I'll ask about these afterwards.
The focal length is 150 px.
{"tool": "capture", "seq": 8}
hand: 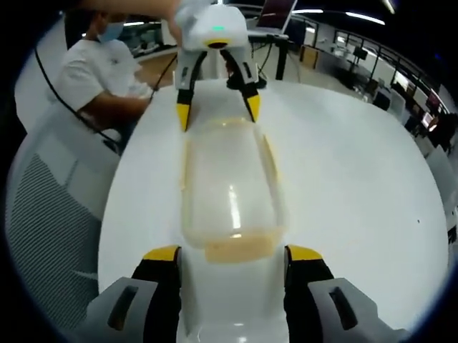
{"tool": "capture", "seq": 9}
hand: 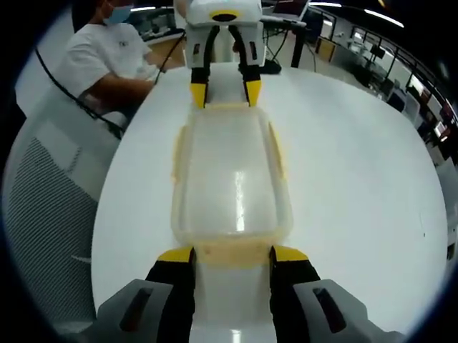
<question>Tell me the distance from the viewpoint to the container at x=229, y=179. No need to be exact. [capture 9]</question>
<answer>roughly 151 millimeters</answer>
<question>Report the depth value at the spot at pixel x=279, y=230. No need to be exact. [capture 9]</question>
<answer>roughly 127 millimeters</answer>
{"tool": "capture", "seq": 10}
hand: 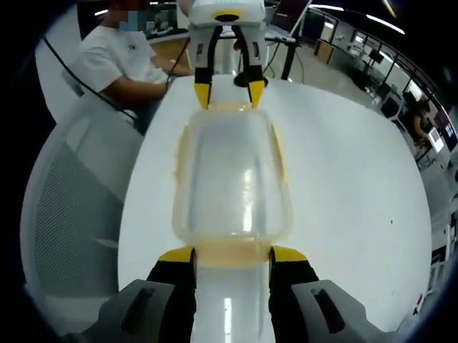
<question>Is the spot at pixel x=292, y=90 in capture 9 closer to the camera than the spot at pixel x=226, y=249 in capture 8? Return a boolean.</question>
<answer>false</answer>
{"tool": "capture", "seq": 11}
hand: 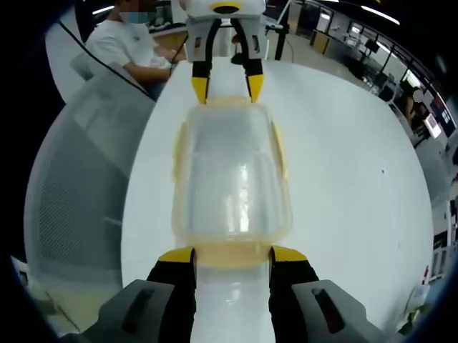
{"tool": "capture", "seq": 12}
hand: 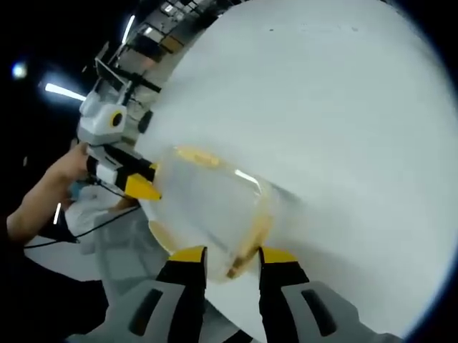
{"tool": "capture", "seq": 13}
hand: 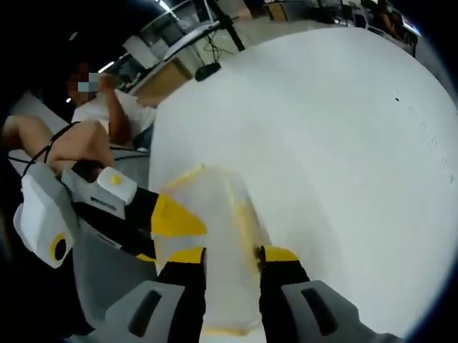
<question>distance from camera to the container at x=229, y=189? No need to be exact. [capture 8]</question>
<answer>roughly 172 millimeters</answer>
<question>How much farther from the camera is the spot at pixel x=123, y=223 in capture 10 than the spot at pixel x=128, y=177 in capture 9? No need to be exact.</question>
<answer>38 millimeters</answer>
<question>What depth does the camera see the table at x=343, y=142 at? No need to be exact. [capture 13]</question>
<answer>roughly 170 millimeters</answer>
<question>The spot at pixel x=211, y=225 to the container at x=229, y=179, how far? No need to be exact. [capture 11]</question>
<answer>roughly 59 millimeters</answer>
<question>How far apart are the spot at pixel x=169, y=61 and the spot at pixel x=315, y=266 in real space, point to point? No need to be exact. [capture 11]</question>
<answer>roughly 1021 millimeters</answer>
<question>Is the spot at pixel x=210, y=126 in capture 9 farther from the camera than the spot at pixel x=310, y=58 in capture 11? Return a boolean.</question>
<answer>false</answer>
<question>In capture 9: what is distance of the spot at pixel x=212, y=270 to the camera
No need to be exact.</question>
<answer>roughly 111 millimeters</answer>
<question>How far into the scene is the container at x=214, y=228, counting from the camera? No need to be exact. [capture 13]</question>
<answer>roughly 207 millimeters</answer>
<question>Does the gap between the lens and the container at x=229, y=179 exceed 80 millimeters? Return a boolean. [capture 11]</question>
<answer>true</answer>
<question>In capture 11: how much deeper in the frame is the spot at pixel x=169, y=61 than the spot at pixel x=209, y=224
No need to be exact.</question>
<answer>roughly 458 millimeters</answer>
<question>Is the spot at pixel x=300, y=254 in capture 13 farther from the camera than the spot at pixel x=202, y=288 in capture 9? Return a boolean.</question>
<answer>true</answer>
